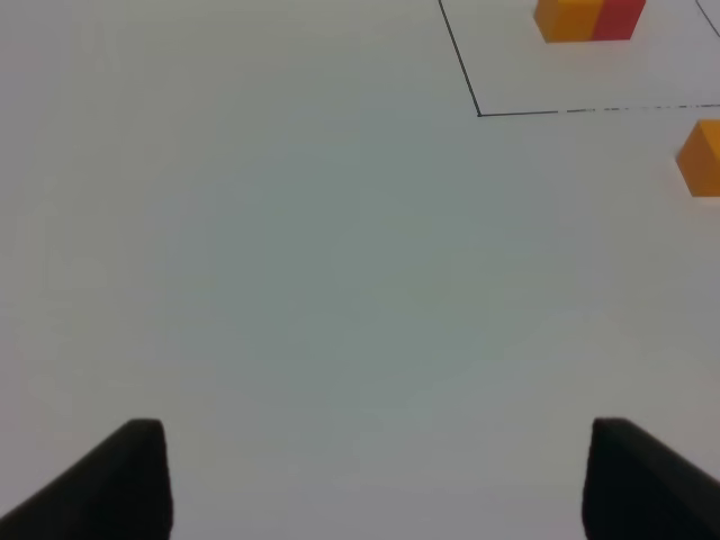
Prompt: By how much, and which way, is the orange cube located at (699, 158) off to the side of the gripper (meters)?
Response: 0.231 right

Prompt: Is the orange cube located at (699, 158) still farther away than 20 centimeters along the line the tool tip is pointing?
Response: yes

